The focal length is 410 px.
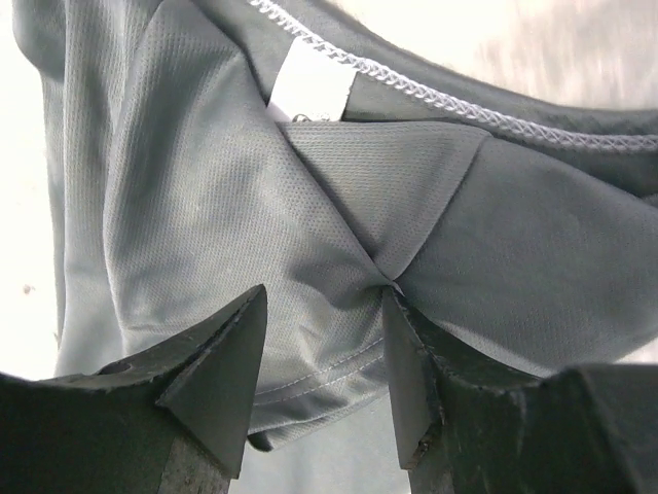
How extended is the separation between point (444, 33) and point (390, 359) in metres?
0.09

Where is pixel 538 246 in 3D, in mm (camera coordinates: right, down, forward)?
(60, 0, 121)

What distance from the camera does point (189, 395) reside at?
7.4 cm

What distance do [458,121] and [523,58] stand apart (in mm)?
22

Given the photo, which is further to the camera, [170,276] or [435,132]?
[170,276]

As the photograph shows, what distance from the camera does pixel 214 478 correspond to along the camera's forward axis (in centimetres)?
8.9

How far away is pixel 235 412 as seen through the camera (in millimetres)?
106

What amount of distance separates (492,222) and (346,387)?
0.09m

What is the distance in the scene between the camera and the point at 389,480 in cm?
20.0

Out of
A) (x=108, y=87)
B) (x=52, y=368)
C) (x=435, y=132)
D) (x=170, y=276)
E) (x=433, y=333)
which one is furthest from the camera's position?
(x=52, y=368)

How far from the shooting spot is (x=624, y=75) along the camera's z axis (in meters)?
0.10

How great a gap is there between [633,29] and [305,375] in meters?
0.16

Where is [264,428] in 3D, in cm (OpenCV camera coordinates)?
(-3.4, 8.7, 19.1)

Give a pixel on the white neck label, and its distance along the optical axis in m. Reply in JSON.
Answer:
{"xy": [308, 82], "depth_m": 0.124}

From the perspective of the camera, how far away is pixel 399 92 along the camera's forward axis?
11.7 centimetres

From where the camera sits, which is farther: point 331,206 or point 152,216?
point 152,216

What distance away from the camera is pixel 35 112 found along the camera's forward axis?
0.560ft

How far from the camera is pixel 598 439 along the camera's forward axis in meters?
0.03
